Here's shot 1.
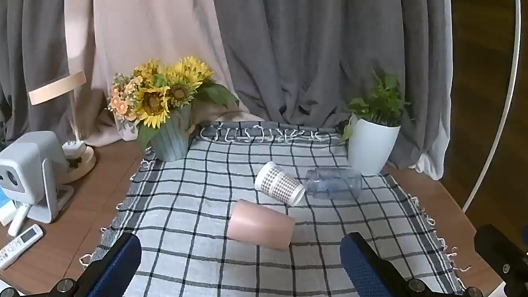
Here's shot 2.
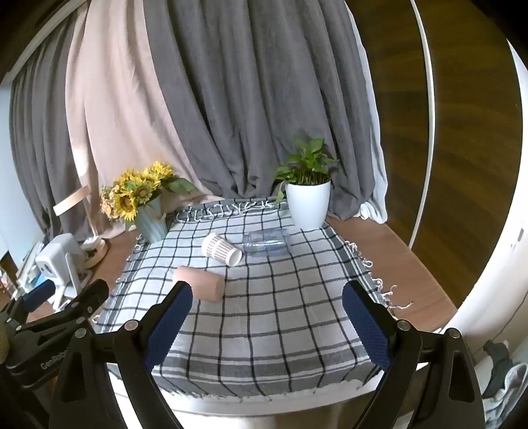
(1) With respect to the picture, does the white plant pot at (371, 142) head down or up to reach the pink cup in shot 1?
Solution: down
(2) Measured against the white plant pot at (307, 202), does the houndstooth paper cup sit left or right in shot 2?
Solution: left
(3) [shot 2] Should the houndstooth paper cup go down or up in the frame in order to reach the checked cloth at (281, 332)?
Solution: down
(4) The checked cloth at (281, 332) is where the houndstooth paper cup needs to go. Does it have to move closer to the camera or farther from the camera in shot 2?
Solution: closer
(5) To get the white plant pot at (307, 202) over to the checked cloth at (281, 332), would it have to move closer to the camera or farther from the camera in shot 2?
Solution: closer
